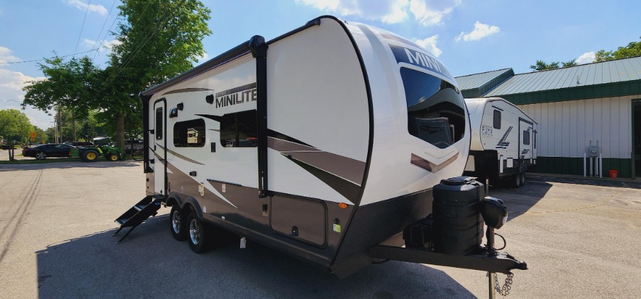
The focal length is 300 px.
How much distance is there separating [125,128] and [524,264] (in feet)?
121

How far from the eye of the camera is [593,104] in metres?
13.6

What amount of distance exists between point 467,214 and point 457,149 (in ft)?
4.30

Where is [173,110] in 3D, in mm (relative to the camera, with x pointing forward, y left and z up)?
(5214, 2483, 667)

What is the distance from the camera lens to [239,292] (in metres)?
3.45

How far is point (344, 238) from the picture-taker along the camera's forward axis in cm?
254

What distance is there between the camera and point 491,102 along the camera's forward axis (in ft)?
27.9

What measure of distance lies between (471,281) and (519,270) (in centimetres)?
85

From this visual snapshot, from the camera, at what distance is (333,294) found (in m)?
3.34

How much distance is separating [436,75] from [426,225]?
5.28 feet

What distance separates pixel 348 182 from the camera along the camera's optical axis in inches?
98.1

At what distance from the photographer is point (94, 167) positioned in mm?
19560

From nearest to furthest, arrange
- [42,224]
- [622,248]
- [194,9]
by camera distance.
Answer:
[622,248] < [42,224] < [194,9]

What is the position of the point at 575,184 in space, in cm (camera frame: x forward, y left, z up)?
(1149, -979, -134)

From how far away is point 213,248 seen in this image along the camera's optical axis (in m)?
4.74

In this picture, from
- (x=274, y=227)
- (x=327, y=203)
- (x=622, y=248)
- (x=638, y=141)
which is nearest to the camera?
(x=327, y=203)

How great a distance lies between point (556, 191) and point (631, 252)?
6287 millimetres

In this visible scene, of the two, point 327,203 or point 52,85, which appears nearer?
point 327,203

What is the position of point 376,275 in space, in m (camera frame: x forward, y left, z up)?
(3.74, -0.68, -1.55)

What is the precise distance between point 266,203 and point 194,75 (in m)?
2.52

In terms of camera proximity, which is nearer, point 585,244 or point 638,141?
point 585,244

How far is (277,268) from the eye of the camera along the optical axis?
4.05m

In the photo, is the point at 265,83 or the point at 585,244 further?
the point at 585,244
